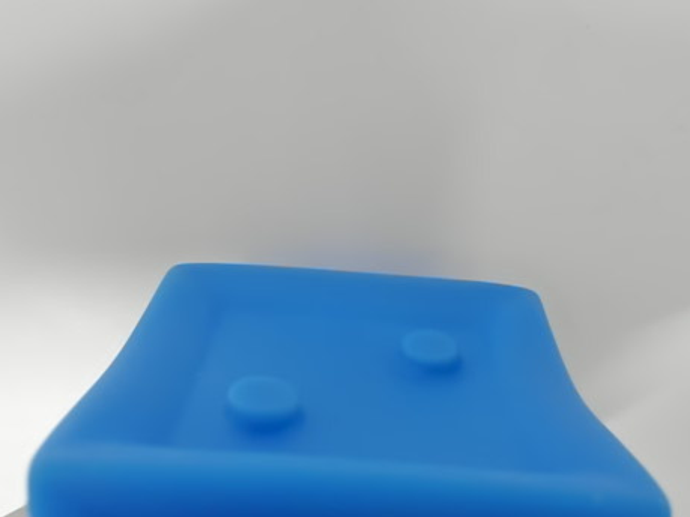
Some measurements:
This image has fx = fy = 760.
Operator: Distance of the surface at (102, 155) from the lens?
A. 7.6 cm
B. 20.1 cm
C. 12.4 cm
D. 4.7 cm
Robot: C
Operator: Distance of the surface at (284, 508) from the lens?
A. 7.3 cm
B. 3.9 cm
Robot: A
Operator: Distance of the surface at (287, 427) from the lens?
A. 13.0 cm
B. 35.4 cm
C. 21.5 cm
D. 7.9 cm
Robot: D
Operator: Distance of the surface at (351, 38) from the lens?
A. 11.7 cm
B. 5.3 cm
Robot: A
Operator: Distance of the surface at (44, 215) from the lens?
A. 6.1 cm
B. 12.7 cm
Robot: B
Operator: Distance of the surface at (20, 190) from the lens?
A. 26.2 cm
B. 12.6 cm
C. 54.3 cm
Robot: B
